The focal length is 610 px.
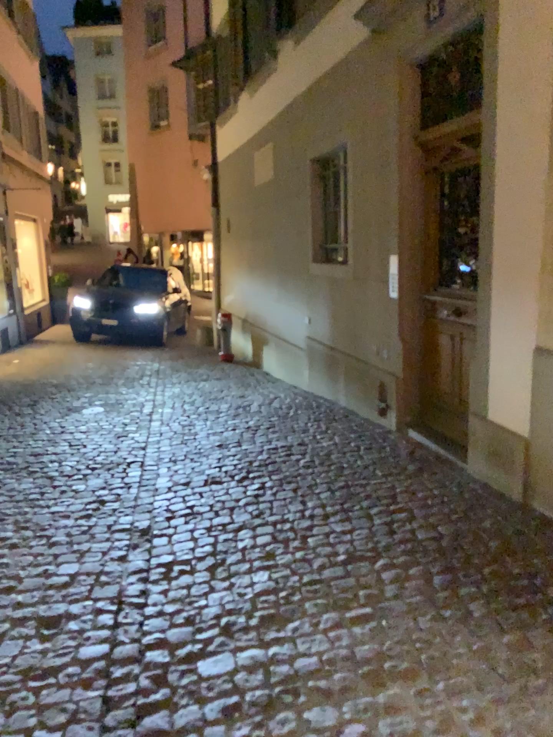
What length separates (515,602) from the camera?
86.5 inches

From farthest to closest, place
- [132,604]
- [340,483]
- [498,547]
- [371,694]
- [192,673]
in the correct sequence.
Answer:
[340,483] → [498,547] → [132,604] → [192,673] → [371,694]

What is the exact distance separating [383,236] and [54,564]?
312cm

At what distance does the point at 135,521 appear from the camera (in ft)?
10.7

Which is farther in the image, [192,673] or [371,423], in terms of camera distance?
[371,423]

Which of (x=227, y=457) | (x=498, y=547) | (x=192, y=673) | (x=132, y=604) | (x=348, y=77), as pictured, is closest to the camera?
(x=192, y=673)

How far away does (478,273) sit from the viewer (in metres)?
3.21

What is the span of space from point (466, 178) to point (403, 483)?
6.15 ft

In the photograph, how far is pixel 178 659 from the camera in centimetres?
206

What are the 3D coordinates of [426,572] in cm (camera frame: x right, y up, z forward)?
(61, -86, 245)

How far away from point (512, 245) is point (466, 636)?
1.86m

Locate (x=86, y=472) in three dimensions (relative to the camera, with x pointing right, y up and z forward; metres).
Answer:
(-1.28, -0.76, 4.11)

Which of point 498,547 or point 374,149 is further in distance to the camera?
point 374,149

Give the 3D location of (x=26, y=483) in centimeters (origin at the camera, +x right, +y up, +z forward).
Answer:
(-161, -80, 391)

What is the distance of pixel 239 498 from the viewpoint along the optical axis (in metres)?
3.48

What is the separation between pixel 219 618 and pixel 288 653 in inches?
14.0

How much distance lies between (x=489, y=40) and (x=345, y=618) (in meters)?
2.74

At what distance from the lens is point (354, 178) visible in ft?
15.4

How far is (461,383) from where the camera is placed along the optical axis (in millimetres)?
3900

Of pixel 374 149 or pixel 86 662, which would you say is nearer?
pixel 86 662

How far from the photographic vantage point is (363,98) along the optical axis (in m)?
4.47

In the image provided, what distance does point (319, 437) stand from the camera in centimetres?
454

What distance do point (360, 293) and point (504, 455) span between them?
7.05 ft
